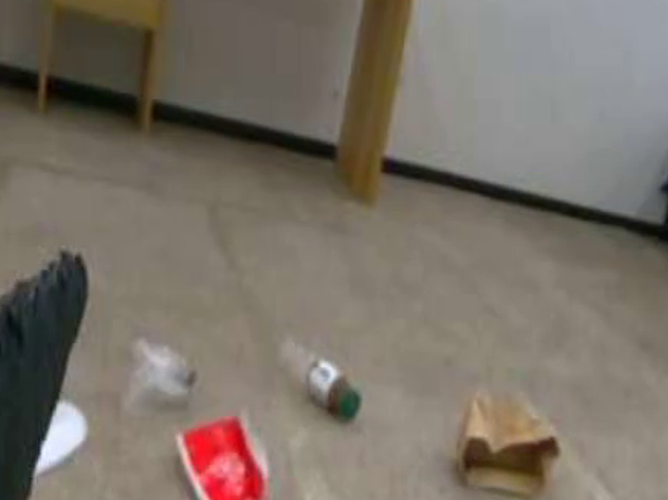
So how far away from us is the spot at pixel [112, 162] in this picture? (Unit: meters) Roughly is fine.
I'd estimate 2.14 m.
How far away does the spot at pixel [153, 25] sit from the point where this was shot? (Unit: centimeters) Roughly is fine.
241 cm or so.
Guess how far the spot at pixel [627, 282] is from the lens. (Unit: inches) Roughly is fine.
Roughly 101 in from the viewpoint.
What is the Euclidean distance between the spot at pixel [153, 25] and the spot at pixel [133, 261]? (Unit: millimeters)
My estimate is 1000 mm.
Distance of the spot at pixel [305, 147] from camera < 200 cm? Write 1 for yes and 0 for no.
0
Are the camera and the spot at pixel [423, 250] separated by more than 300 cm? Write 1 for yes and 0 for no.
0
